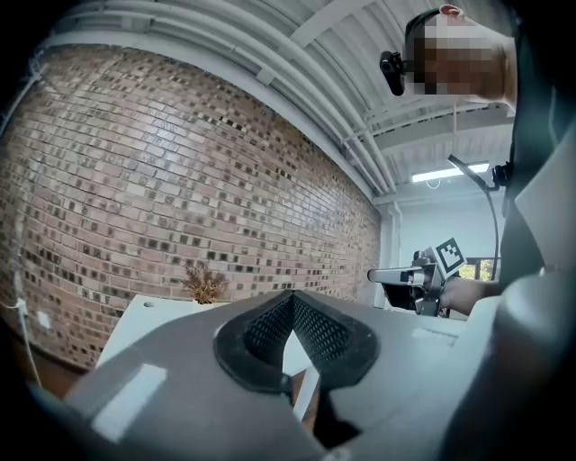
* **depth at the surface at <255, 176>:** 36.0 inches
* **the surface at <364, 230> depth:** 87.2 inches
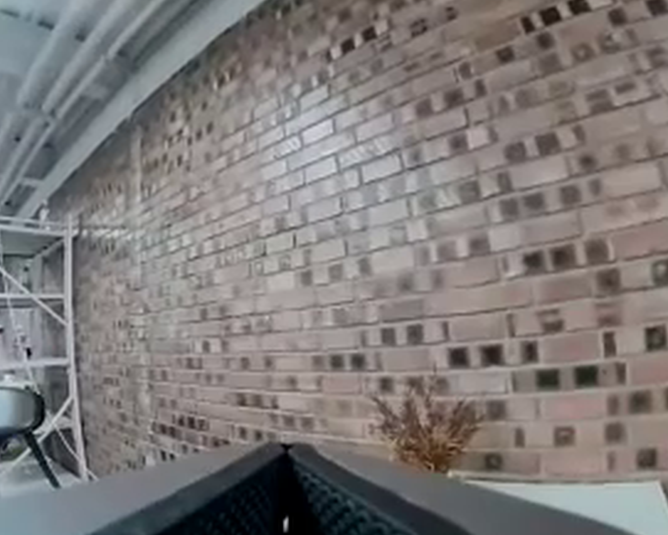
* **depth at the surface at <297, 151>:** 43.4 inches
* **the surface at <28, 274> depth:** 86.1 inches
